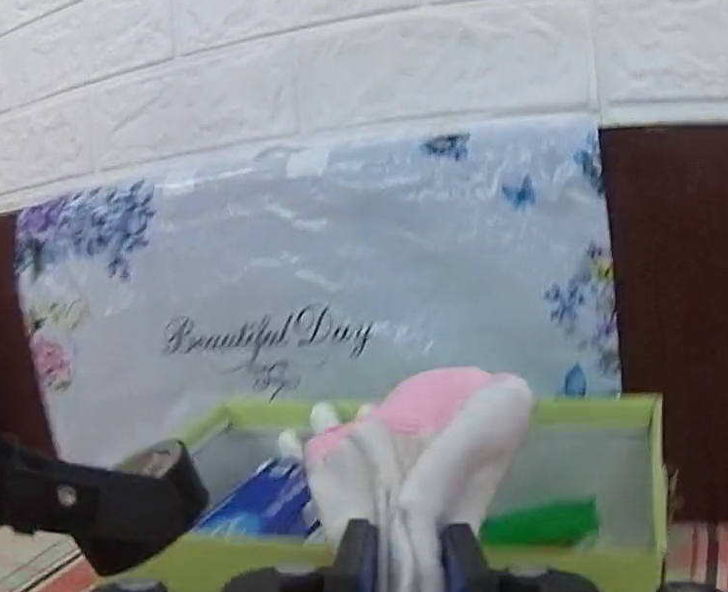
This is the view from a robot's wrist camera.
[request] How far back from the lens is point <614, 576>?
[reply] About 237 mm.
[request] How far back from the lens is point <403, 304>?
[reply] About 462 mm.
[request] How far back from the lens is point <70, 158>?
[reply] About 585 mm.
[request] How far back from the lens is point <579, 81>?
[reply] About 418 mm.
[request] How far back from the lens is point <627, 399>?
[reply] About 378 mm.
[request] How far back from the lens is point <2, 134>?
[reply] About 615 mm.
